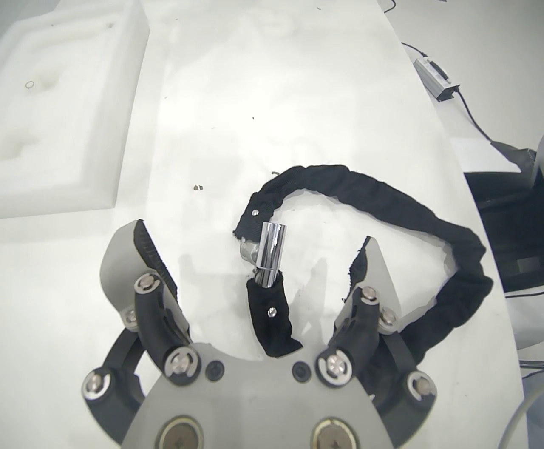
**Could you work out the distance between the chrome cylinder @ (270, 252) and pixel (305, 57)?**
28.0 centimeters

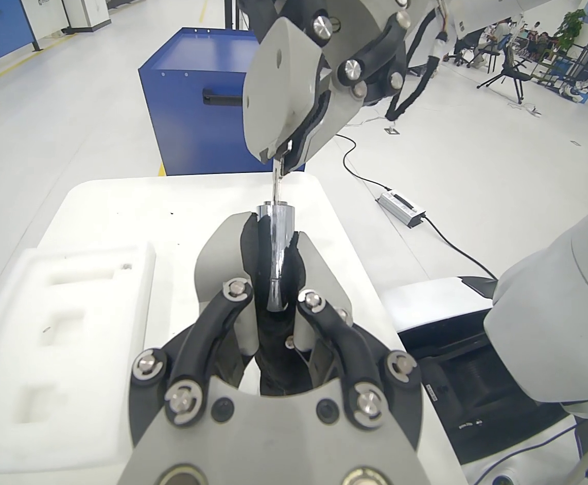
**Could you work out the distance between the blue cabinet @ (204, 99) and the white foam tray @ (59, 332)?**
51.3 centimeters

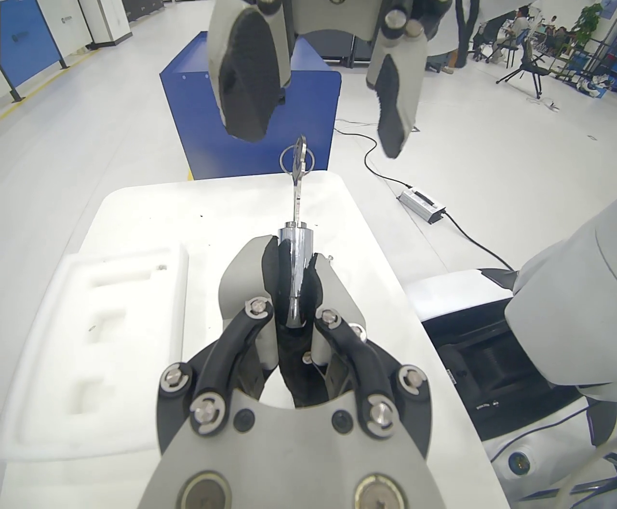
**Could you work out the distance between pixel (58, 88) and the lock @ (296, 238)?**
467.3 centimeters

